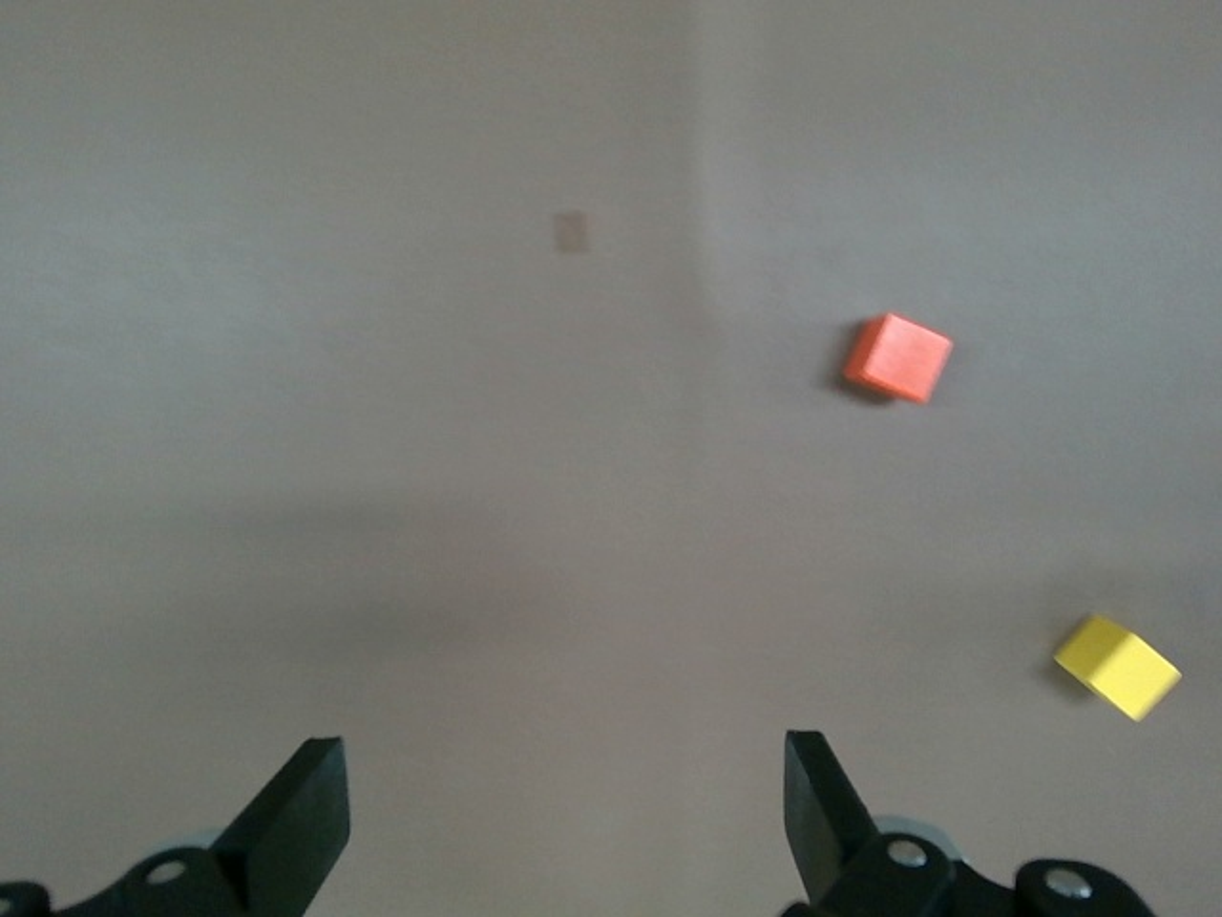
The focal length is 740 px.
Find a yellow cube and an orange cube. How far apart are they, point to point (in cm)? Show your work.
Yellow cube: at (1116, 667), depth ~ 55.6 cm
Orange cube: at (898, 356), depth ~ 52.5 cm
Gap across the image ~ 29.2 cm
Depth gap = 55.6 - 52.5 = 3.1 cm
Distance = sqrt(gap across the image**2 + depth gap**2) = sqrt(29.2**2 + 3.1**2) = 29.4 cm
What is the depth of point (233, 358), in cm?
56.7
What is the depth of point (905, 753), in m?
0.612
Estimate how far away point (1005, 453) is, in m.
0.579
